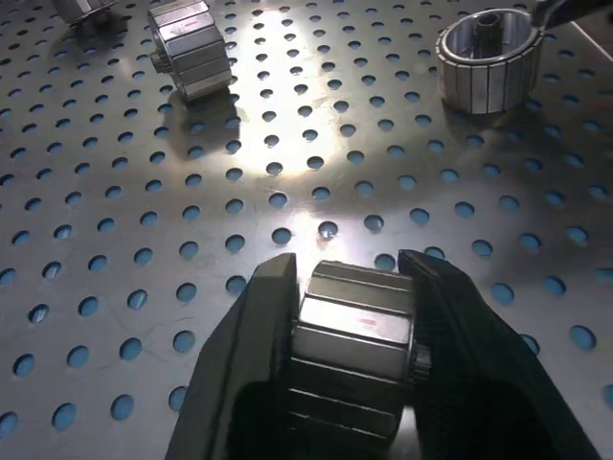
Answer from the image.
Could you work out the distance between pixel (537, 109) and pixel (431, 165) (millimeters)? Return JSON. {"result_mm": 53}
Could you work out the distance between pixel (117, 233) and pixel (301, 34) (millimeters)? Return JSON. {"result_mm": 135}
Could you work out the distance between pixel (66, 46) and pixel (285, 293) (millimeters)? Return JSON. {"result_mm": 214}
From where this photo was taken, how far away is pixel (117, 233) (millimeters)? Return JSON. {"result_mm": 130}
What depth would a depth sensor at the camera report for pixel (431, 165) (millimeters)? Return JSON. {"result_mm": 135}
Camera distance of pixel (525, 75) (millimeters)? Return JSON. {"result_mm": 136}
